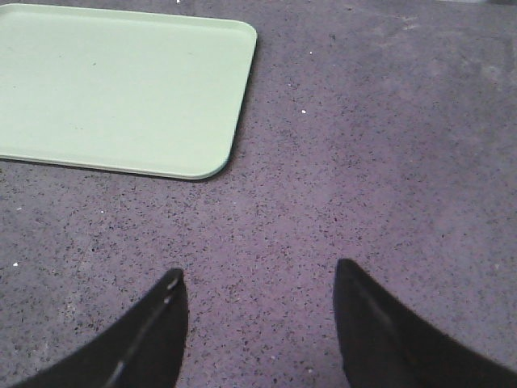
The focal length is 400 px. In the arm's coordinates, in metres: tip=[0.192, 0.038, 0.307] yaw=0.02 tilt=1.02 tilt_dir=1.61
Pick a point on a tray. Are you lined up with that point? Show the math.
Tray: pixel (119, 90)
Going straight down, the gripper lands: below the image
Gap right in the image ≈ -0.171 m
Gap up in the image ≈ 0.330 m
Image right, in the arm's axes = (cos(yaw), sin(yaw)) = (cos(0.02), sin(0.02)) = (1.000, 0.020)
Image up, in the arm's axes = (-sin(yaw), cos(yaw)) = (-0.020, 1.000)
Move = gap right × image right + gap up × image up = -0.171 × (1.000, 0.020) + 0.330 × (-0.020, 1.000) = (-0.178, 0.327) m
Target = tip + move = (0.192, 0.038) + (-0.178, 0.327) = (0.014, 0.365) m
Length of the move = √((-0.178)² + 0.327²) = 0.372 m
Lined up (within 0.02 m)? 0.372 ≥ 0.02, so no
